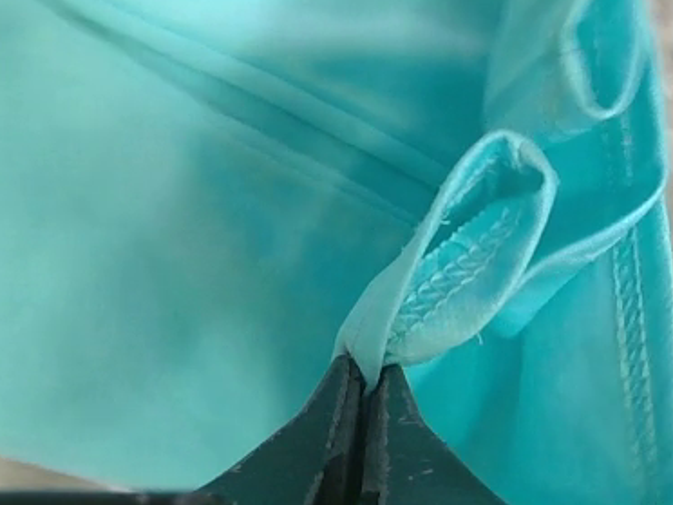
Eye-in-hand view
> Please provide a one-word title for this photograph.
Fabric
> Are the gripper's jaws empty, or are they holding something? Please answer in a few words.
Holding pinched material
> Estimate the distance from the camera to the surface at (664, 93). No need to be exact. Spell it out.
thirty-one centimetres
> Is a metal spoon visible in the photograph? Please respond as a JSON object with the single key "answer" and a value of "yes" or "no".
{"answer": "no"}
